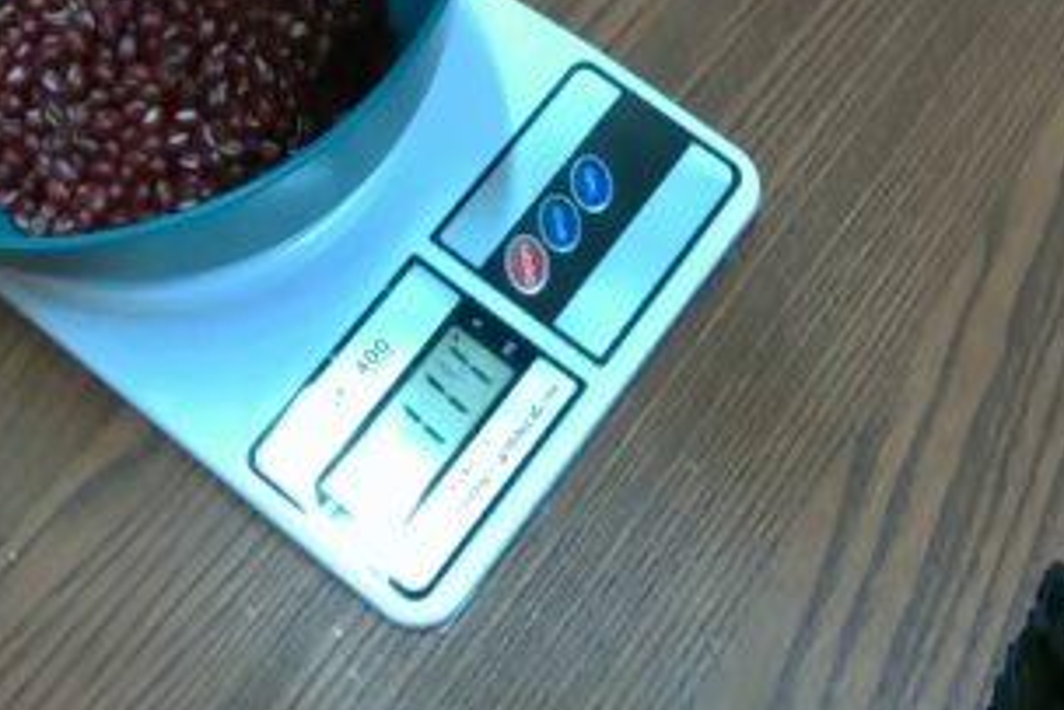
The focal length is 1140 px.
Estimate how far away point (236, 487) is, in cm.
27.5
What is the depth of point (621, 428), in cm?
29.6
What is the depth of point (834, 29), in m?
0.340
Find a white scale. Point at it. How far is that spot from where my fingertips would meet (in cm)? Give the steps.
Where the fingertips would meet: pixel (465, 654), depth ≈ 9.5 cm
White scale: pixel (390, 368), depth ≈ 28.6 cm
Ahead = object depth - fingertip depth = 28.6 - 9.5 = 19.1 cm
Right of the fingertips ≈ -2.1 cm
Down from the fingertips ≈ -0.4 cm
Straight-line distance = sqrt(ahead^2 + right^2 + down^2) = sqrt(19.1^2 + (-2.1)^2 + (-0.4)^2) = 19.2 cm
